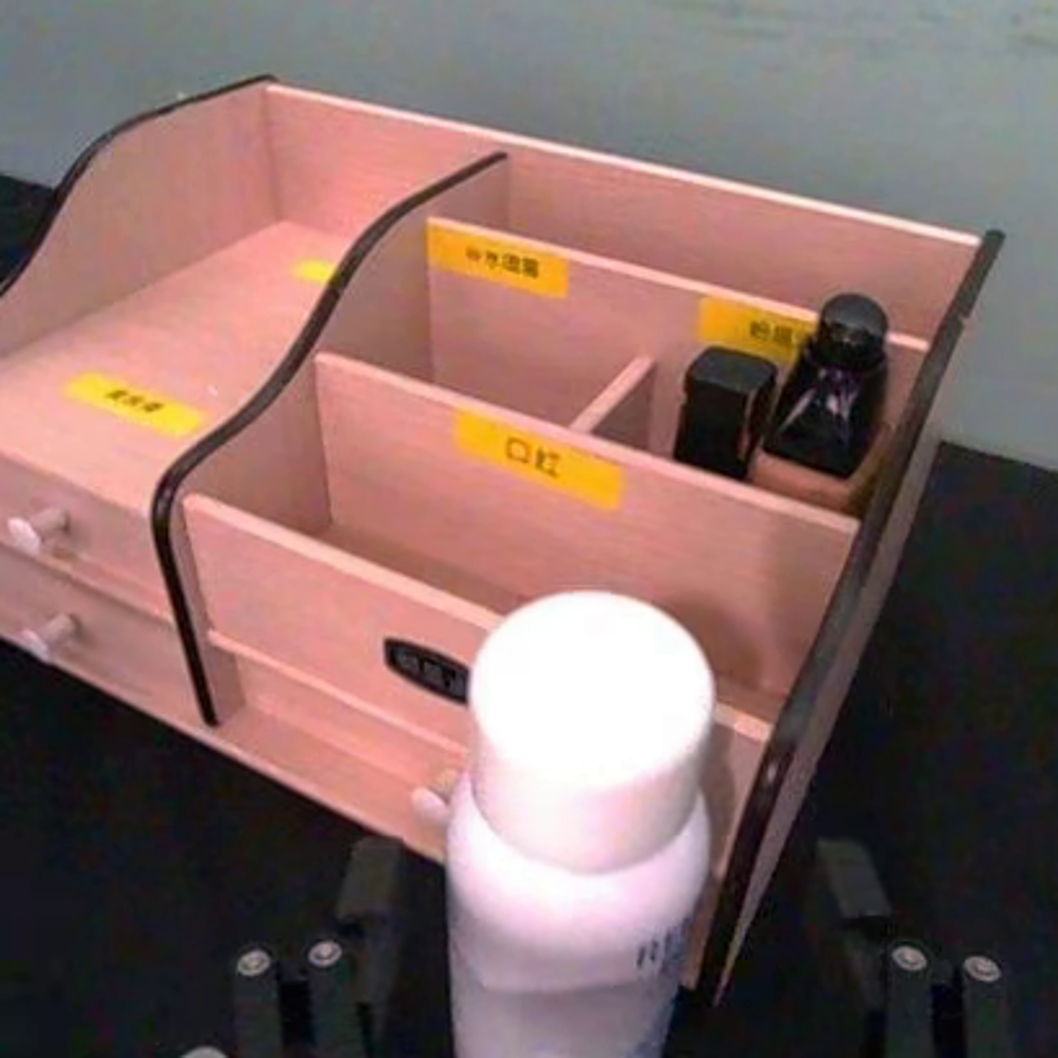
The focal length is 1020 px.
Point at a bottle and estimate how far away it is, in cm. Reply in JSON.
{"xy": [578, 816], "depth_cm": 13.9}
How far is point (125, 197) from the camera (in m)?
0.346
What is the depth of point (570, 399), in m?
0.331
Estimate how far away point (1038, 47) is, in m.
0.371
